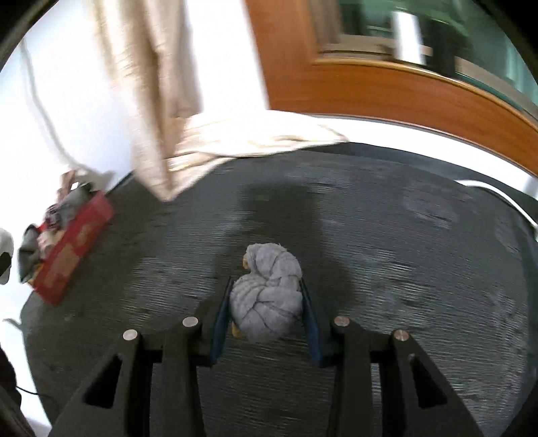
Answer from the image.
Operator: width of the rolled grey sock ball @ (269, 296)? No need to be exact.
Robot: To fit around the rolled grey sock ball @ (269, 296), the fingers should spread 4 cm.
Operator: How far from the camera would you say the cream curtain @ (161, 101) is? No need to be exact.
Robot: From the viewpoint of this photo, the cream curtain @ (161, 101) is 27 cm away.
Operator: Farther one, the dark cloth @ (387, 242) or the rolled grey sock ball @ (269, 296)?
Robot: Ranking the dark cloth @ (387, 242) and the rolled grey sock ball @ (269, 296) by depth, the farther comes out as the dark cloth.
